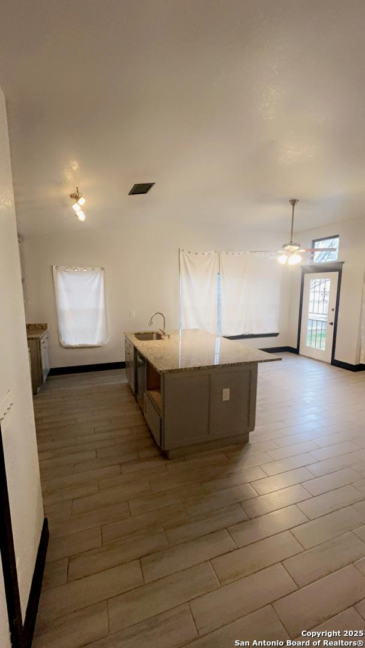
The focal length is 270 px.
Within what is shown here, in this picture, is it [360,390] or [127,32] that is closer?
[127,32]

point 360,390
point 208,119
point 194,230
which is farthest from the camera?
point 194,230

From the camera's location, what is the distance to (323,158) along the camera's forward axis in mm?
2584

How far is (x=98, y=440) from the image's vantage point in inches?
107

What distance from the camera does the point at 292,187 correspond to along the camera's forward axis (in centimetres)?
332

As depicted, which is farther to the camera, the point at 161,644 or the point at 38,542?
the point at 38,542

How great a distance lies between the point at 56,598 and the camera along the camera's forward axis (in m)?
1.34

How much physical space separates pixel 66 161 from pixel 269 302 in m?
5.00

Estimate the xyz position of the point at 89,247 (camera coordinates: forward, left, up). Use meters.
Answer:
(4.78, 1.65, 1.37)

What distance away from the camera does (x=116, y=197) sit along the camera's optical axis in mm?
3219

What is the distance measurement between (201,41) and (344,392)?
14.2ft

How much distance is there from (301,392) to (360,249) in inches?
114

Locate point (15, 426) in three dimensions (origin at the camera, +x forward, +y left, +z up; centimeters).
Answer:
(121, 75, -46)

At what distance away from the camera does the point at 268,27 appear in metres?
1.17

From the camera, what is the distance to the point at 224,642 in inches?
46.3

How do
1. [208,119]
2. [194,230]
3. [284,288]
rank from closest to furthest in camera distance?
[208,119] → [194,230] → [284,288]

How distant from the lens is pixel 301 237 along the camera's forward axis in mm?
6078

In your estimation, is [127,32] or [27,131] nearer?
[127,32]

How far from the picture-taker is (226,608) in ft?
4.25

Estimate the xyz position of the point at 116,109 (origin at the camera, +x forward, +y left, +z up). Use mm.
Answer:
(1553, 384, 1243)

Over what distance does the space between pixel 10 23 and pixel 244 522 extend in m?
2.71

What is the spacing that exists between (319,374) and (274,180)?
3443mm

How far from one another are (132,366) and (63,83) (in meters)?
2.93
